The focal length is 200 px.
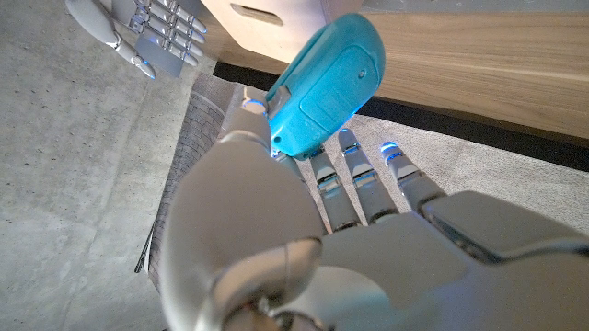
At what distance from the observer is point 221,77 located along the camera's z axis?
80.6 cm

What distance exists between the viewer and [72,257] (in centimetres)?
79.9

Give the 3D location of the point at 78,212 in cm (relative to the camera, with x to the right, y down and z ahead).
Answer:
(-81.0, 12.8, 76.2)

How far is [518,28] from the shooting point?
0.208 metres

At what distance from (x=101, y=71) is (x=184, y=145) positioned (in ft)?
1.040

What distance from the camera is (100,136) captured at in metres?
0.728

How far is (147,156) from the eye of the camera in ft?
2.842

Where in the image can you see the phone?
(324, 85)

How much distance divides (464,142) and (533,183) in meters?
0.102

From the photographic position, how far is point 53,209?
27.75 inches

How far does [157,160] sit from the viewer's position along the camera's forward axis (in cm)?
90.3

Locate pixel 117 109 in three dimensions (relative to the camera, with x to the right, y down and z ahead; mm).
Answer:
(-642, -219, 735)

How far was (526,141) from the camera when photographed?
350mm

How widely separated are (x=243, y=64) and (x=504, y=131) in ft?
2.391

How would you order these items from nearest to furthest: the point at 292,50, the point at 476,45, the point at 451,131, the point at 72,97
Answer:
the point at 292,50 → the point at 476,45 → the point at 451,131 → the point at 72,97

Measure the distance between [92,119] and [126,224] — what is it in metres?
0.438

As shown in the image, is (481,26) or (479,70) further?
(479,70)

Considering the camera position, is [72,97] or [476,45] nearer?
[476,45]
